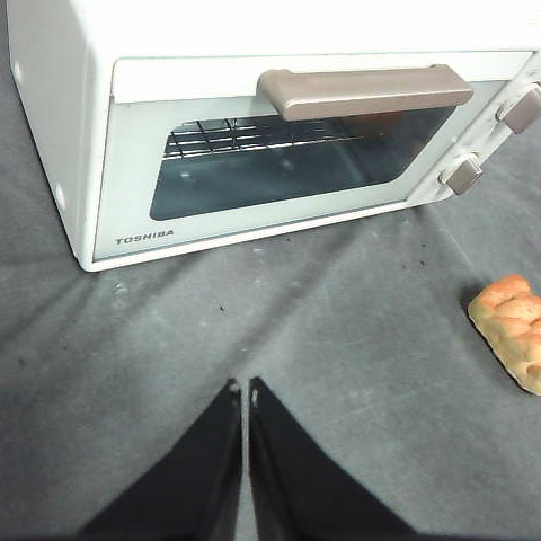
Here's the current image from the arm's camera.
Find the gripper displacement, left-right and up-down in the camera view, that aligns it with the handle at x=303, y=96. -> right: 2.8 centimetres, up: 6.4 centimetres
camera to the handle distance pls -> about 25.2 centimetres
